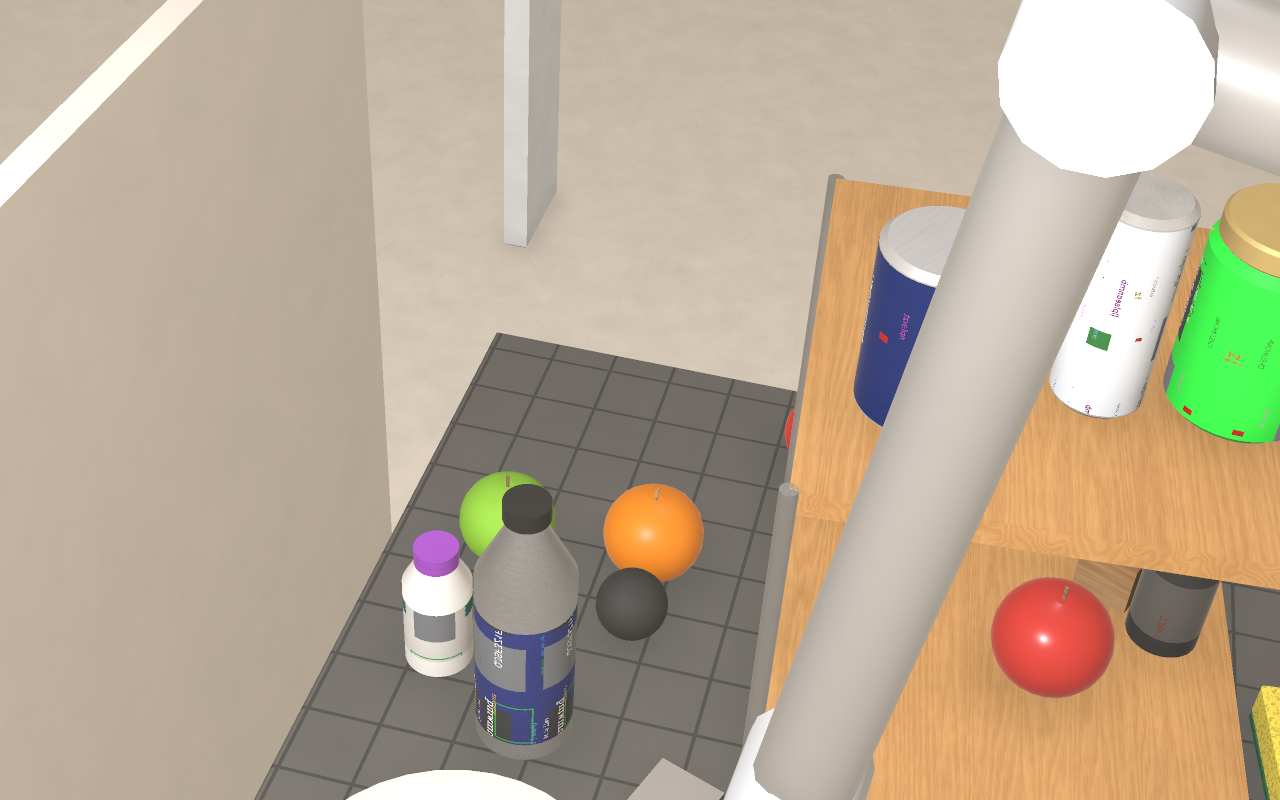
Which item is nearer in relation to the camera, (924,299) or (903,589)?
(903,589)

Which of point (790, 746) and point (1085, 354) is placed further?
point (1085, 354)

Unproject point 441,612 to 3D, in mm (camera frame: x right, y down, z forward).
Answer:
(-130, 140, 1135)

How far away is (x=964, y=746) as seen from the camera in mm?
1131

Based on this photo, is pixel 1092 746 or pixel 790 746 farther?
pixel 1092 746

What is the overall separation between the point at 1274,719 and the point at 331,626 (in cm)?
80.5

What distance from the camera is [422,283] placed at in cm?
273.2

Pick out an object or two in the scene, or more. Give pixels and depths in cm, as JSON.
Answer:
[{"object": "bottle", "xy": [437, 606], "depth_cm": 113.1}, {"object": "can", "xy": [1127, 303], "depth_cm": 91.2}]

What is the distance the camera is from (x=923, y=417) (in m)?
0.681

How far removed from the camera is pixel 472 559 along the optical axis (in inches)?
49.70

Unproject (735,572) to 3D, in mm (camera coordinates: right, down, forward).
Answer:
(70, 126, 1266)

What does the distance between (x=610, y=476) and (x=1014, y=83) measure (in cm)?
80.2

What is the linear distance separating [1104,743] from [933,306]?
22.60 inches

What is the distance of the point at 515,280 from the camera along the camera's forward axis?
9.027ft

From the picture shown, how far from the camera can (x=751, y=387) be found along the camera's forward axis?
143.1cm

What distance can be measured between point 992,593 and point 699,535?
21.5 cm

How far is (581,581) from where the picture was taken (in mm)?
1251

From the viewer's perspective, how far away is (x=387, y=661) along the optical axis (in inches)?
46.61
